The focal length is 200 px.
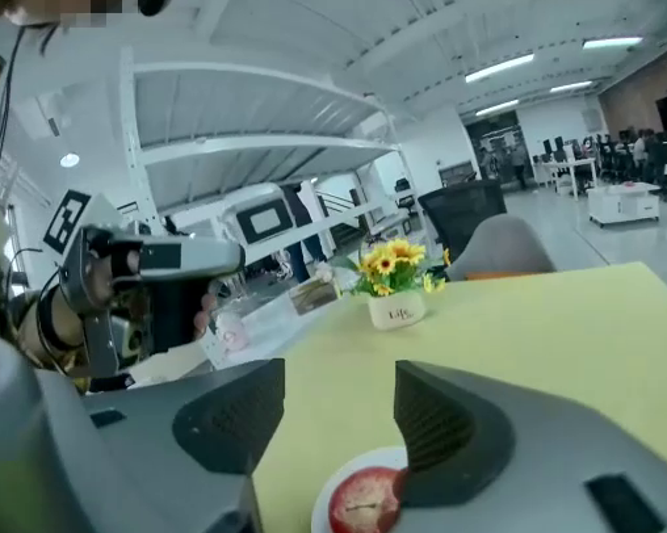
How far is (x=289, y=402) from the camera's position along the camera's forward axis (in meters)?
0.31

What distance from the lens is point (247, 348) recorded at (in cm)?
76.2

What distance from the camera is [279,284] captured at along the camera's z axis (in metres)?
3.72

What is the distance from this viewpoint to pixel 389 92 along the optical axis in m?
2.81

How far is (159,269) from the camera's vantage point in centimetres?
11.5

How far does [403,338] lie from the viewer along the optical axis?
1.189 ft

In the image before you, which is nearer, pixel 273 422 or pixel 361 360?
pixel 273 422

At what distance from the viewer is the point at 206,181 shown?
87.3cm

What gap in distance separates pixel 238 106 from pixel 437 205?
130.5 cm

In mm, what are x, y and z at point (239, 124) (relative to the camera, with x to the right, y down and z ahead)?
(-637, -958, 1093)

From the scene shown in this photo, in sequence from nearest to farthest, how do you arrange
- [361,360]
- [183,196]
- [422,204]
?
1. [361,360]
2. [183,196]
3. [422,204]

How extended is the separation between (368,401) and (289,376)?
0.19 m

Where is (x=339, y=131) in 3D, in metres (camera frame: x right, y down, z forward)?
(0.057, -1.429, 1.860)

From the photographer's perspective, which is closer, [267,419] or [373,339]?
[267,419]

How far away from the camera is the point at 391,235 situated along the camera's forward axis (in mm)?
1744

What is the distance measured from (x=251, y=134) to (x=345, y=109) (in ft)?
2.64

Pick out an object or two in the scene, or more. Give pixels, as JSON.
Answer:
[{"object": "round red apple", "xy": [364, 511]}]

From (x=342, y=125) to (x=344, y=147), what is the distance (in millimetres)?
882
